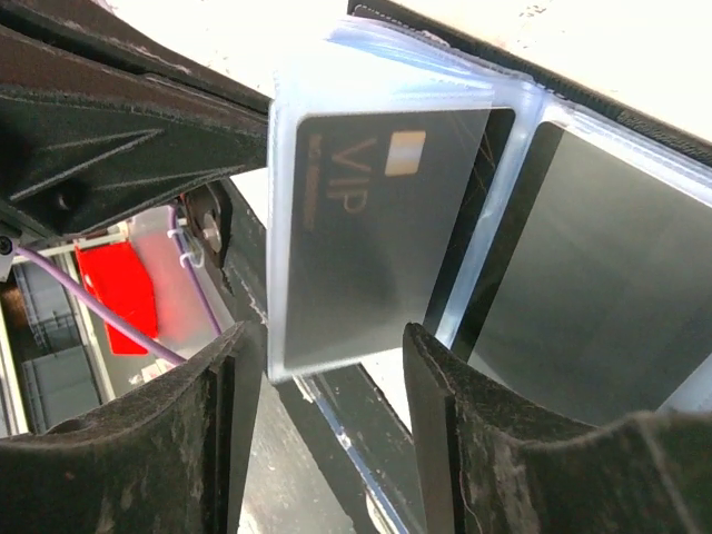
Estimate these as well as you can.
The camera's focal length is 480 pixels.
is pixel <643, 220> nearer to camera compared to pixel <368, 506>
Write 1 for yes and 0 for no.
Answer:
1
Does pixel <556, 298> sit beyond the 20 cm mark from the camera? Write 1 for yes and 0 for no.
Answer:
0
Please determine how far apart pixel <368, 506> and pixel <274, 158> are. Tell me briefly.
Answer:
roughly 23.6 cm
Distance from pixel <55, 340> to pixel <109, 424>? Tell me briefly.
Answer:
roughly 263.2 cm
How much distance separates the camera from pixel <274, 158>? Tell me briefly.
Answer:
Depth: 10.3 cm.
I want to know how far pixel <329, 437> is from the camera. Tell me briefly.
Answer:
29.7 cm from the camera.
